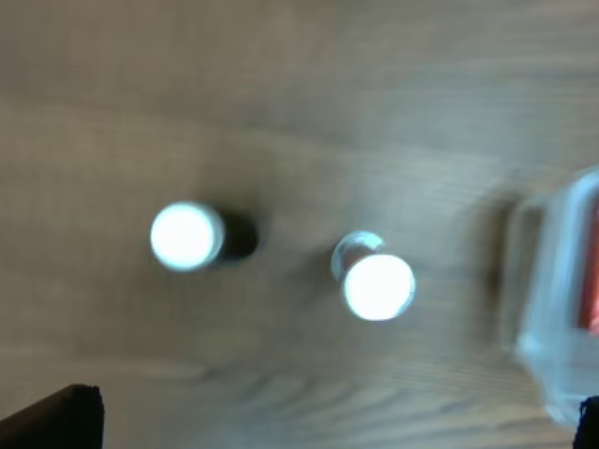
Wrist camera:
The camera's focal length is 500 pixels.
Prompt: From the surface at (393, 200), how far is the surface at (188, 319)? Round it.
Response: Best guess: 16 centimeters.

Prompt: how far the surface at (57, 217) from the surface at (292, 411)
Round it.
Response: The distance is about 21 centimeters.

Prompt: Roughly how far is the surface at (541, 440) from the surface at (373, 148) in the actual scene? Round it.
Response: 23 centimeters or so.

Prompt: Estimate depth: the surface at (292, 411). Round it.
Response: Close to 34 centimeters.

Prompt: Where along the depth axis is the surface at (188, 319), counting from the camera? Round it.
Response: Approximately 34 centimeters.

Prompt: Estimate the distance from the camera to the surface at (541, 440). Round it.
Response: Depth: 33 centimeters.

Prompt: Range to the surface at (57, 217)? Round it.
Response: Estimated at 35 centimeters.

